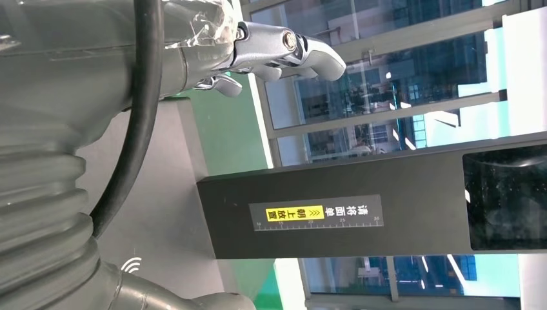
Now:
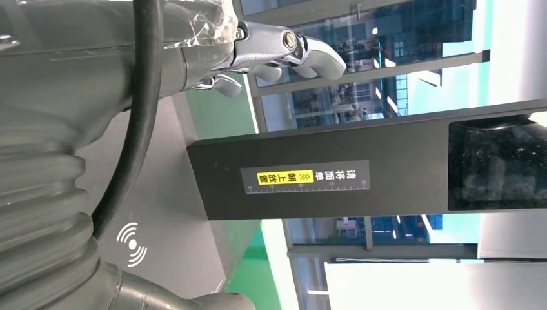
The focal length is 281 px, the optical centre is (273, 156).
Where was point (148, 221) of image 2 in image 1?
[152, 257]
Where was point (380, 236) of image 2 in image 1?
[406, 286]
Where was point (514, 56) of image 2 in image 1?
[534, 95]
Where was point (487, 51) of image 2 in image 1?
[503, 91]
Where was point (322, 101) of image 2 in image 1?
[339, 143]
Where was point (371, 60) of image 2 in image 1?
[386, 103]
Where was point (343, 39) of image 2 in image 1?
[357, 83]
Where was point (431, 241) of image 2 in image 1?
[465, 293]
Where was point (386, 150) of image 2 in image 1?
[398, 184]
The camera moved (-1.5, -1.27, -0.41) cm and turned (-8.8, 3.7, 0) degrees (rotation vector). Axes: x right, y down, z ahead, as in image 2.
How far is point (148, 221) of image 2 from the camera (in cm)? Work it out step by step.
Match in image 1: (152, 257)
Lens distortion: small
Without the rotation = (152, 257) rotated by (8.8, -3.7, 0) degrees = (136, 213)
Parallax in x = 136 - 148 = -12 px
Pixels from centre = 136 - 273 = -137 px
Depth = (focal length · move right - pixels from centre · move ahead) / parallax = (281 · (-1.5) - (-137) · (-0.41)) / (-12) = (-421.5 - 56.17) / (-12) = -477.67 / (-12) = 39.8 cm
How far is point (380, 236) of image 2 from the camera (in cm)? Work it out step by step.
Match in image 1: (406, 286)
Lens distortion: small
Without the rotation = (406, 286) rotated by (8.8, -3.7, 0) degrees = (378, 234)
Parallax in x = 378 - 380 = -2 px, too small to triangulate
Estimated depth ≈ 303.0 cm
